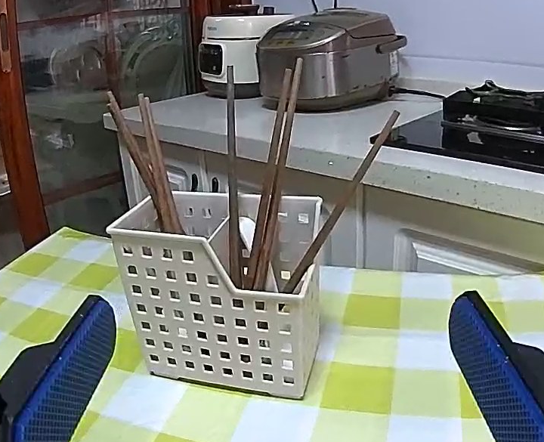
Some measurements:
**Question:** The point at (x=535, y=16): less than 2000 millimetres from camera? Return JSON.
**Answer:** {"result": true}

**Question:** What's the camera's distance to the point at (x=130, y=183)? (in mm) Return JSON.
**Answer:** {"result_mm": 1223}

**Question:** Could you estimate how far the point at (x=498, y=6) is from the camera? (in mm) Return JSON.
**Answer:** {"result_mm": 927}

